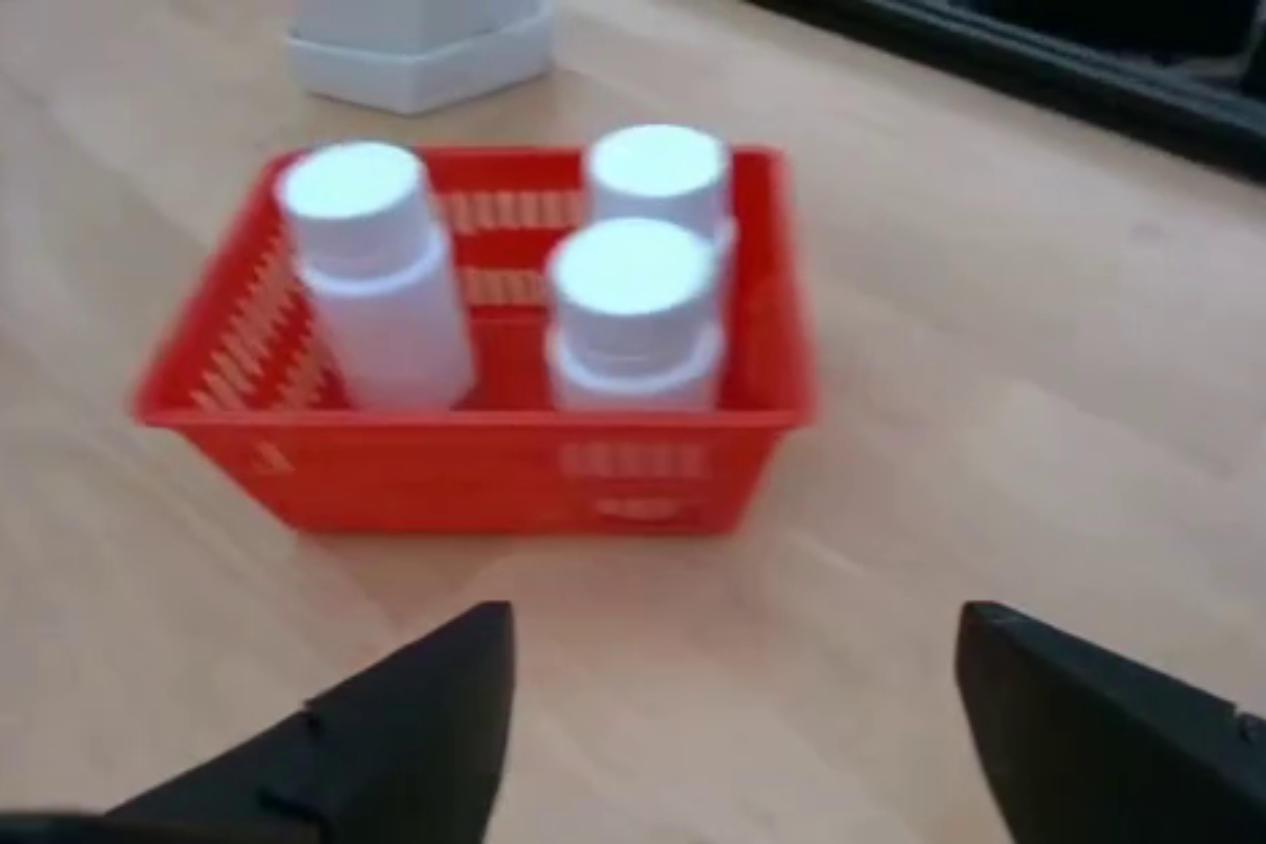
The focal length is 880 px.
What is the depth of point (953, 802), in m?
0.195
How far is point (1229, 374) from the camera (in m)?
0.284
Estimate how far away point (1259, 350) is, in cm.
29.2
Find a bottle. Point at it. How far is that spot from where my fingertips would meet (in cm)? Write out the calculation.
Where the fingertips would meet: at (732, 634), depth ≈ 10.9 cm
Bottle: at (353, 193), depth ≈ 21.9 cm
Forward = object depth − fingertip depth = 21.9 − 10.9 = 11.0 cm
Right of the fingertips ≈ -8.5 cm
Down from the fingertips ≈ -9.2 cm
Distance = √(forward² + right² + down²) = √(11.0² + (-8.5)² + (-9.2)²) = 16.7 cm
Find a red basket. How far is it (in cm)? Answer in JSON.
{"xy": [501, 466], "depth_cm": 20.8}
